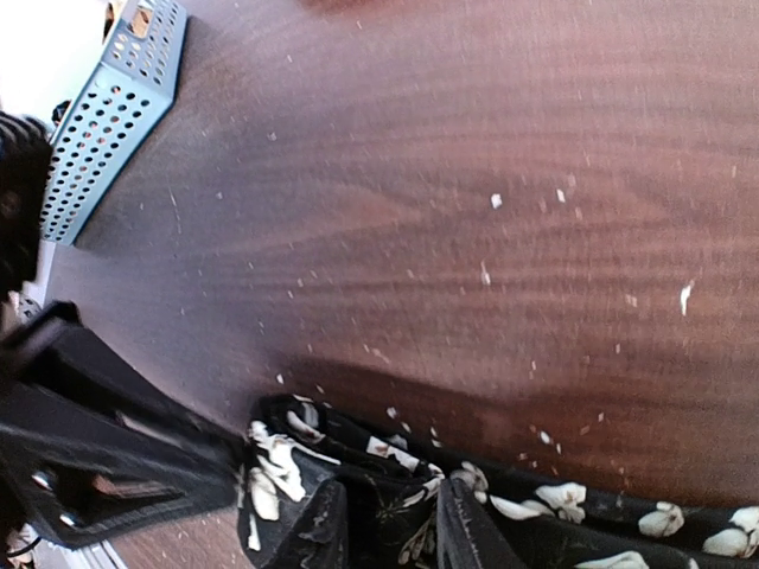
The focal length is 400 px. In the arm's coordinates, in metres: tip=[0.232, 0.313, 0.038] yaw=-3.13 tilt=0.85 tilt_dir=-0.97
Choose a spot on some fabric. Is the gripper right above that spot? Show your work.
Fabric: at (340, 492)
Going straight down, the gripper lands at: (391, 498)
Error right in the picture ≈ -0.004 m
Error up in the picture ≈ 0.005 m
Picture right, in the arm's axes = (cos(yaw), sin(yaw)) = (cos(-3.13), sin(-3.13)) = (-1.000, -0.012)
Picture up, in the arm's axes = (-sin(yaw), cos(yaw)) = (0.012, -1.000)
Move = error right × picture right + error up × picture up = -0.004 × (-1.000, -0.012) + 0.005 × (0.012, -1.000) = (0.004, -0.005) m
New position = tip + move = (0.232, 0.313) + (0.004, -0.005) = (0.236, 0.308) m
Distance to move = √(0.004² + (-0.005)²) = 0.006 m
Lined up (within 0.02 m)? 0.006 < 0.02, so yes
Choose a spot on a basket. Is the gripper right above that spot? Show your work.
Basket: at (127, 95)
Going straight down, the gripper lands at: (391, 498)
Error right in the picture ≈ -0.240 m
Error up in the picture ≈ 0.254 m
Picture right, in the arm's axes = (cos(yaw), sin(yaw)) = (cos(-3.13), sin(-3.13)) = (-1.000, -0.012)
Picture up, in the arm's axes = (-sin(yaw), cos(yaw)) = (0.012, -1.000)
Move = error right × picture right + error up × picture up = -0.240 × (-1.000, -0.012) + 0.254 × (0.012, -1.000) = (0.243, -0.251) m
New position = tip + move = (0.232, 0.313) + (0.243, -0.251) = (0.475, 0.062) m
Distance to move = √(0.243² + (-0.251)²) = 0.349 m
Lined up (within 0.02 m)? 0.349 ≥ 0.02, so no
